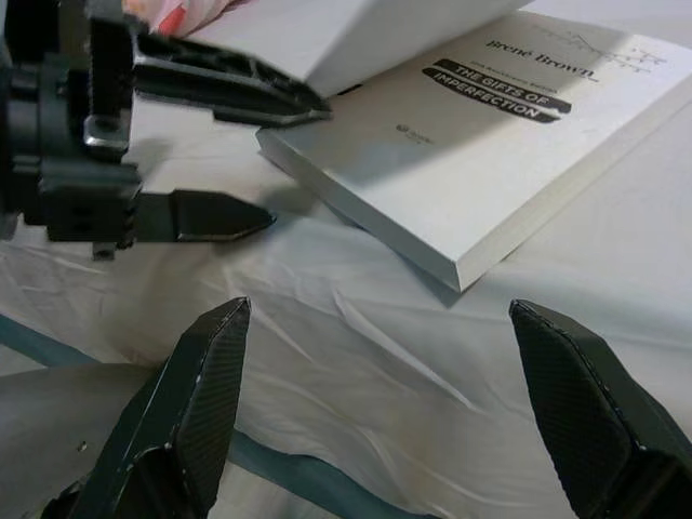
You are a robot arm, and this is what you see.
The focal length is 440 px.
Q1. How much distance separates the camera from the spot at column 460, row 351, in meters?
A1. about 0.178 m

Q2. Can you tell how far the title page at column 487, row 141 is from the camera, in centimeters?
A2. about 19.8 cm

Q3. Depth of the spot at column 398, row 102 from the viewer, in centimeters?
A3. about 22.8 cm

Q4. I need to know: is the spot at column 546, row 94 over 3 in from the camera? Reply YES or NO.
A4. YES

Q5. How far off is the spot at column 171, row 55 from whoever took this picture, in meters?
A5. about 0.125 m

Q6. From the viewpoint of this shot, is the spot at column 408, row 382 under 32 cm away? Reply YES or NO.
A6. YES

